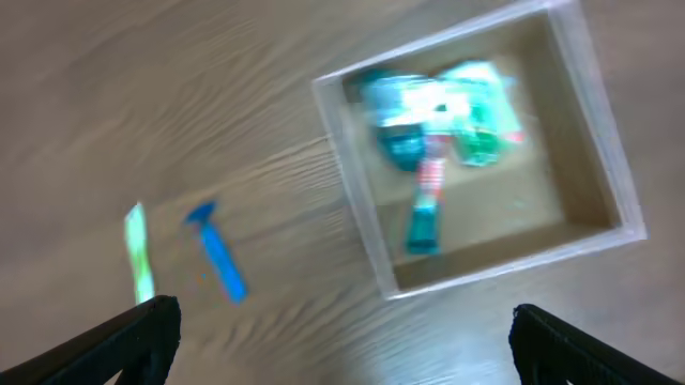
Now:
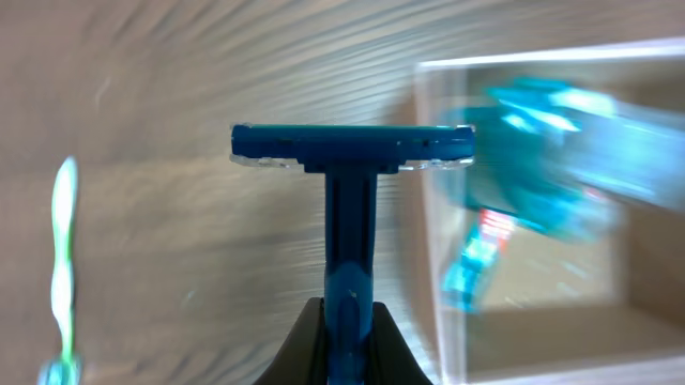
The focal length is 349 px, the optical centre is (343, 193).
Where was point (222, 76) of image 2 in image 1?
[220, 122]
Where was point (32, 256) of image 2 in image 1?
[127, 270]
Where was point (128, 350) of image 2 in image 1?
[196, 325]
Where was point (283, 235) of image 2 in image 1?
[282, 223]
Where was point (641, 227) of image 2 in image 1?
[555, 155]
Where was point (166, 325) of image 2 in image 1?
[217, 303]
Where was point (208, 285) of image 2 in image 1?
[239, 269]
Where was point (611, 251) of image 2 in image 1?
[544, 181]
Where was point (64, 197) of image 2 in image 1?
[139, 226]
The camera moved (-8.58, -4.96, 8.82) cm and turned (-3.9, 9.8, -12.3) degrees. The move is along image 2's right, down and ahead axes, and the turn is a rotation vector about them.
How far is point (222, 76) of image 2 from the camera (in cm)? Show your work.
Match in image 1: (220, 122)
Lens distortion: small
With the camera's turn undone = (220, 122) rotated by (3.9, -9.8, 12.3) degrees = (168, 57)
Disparity in x = 168 - 222 = -54 px
Pixels from centre = 168 - 343 = -175 px
Depth = (focal length × move right - pixels from centre × move ahead) / disparity = (349 × (-8.58) - (-175) × 8.82) / (-54) = (-2994.42 - (-1543.5)) / (-54) = -1450.92 / (-54) = 26.9 cm
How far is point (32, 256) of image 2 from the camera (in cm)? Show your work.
Match in image 1: (127, 270)
Lens distortion: small
With the camera's turn undone = (127, 270) rotated by (3.9, -9.8, 12.3) degrees = (25, 194)
Disparity in y = 194 - 256 = -62 px
Pixels from centre = 194 - 193 = 1 px
Depth = (focal length × move down - pixels from centre × move ahead) / disparity = (349 × (-4.96) - 1 × 8.82) / (-62) = (-1731.04 - 8.82) / (-62) = -1739.86 / (-62) = 28.1 cm
